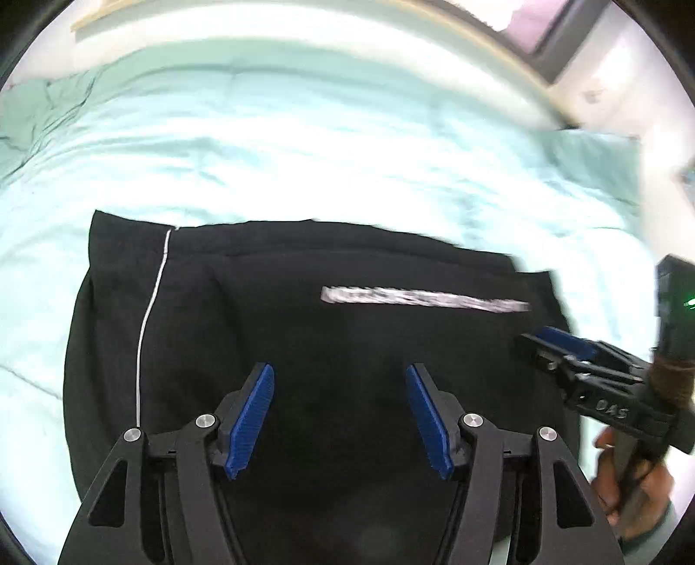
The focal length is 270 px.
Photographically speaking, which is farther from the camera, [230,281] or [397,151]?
[397,151]

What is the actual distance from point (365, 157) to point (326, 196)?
0.101 meters

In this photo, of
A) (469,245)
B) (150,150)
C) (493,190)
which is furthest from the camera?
(493,190)

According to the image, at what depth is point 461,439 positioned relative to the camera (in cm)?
6.8

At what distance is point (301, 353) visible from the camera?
155 millimetres

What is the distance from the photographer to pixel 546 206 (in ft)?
1.489

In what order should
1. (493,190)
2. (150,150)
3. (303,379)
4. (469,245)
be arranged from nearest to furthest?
(303,379) → (150,150) → (469,245) → (493,190)

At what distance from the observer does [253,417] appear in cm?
8.5

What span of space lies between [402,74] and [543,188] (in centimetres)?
42.2

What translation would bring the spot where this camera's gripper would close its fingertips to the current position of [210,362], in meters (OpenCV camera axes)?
(-0.081, 0.005, 0.015)

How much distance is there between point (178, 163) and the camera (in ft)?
0.768

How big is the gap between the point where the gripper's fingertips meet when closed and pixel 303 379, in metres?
0.032

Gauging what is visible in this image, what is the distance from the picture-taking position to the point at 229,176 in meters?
0.250

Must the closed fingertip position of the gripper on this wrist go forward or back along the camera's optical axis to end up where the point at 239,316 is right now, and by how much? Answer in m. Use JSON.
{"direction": "forward", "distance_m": 0.028}

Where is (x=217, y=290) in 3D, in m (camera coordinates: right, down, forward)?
(-0.083, -0.004, 0.163)

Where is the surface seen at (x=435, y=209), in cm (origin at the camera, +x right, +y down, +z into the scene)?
(12.2, -11.6, 33.2)

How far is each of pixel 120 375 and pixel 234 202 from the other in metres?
0.190

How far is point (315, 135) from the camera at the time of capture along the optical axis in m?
0.316

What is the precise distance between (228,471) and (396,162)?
38.7cm

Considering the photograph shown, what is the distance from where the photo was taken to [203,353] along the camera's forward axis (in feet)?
0.480

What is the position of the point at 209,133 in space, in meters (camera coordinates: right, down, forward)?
(-0.168, -0.203, 0.260)

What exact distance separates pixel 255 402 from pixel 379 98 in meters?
0.493

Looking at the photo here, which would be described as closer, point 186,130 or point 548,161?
point 186,130

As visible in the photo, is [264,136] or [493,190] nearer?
[264,136]

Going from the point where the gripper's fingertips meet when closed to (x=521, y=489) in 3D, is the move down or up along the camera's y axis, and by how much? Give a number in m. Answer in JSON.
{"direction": "down", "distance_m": 0.024}

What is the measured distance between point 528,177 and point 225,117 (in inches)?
24.62

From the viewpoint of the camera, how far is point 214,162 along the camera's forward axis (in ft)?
0.822
